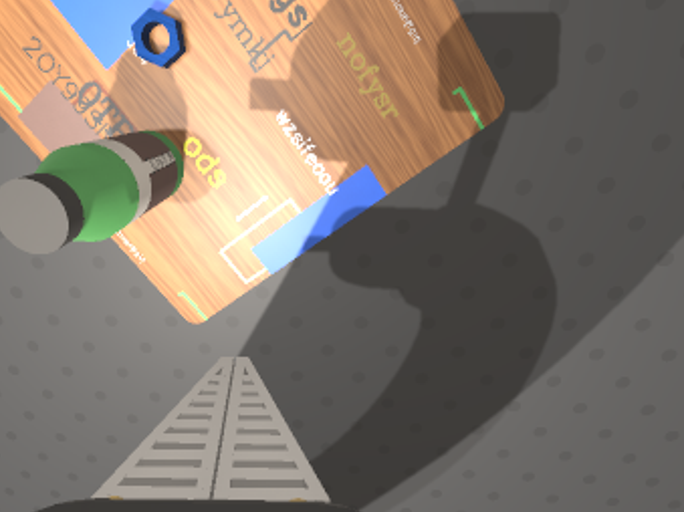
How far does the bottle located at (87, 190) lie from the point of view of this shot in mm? Somewhere near 178mm.
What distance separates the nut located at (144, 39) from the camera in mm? About 258mm from the camera.
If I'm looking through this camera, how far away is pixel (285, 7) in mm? Looks like 268mm.
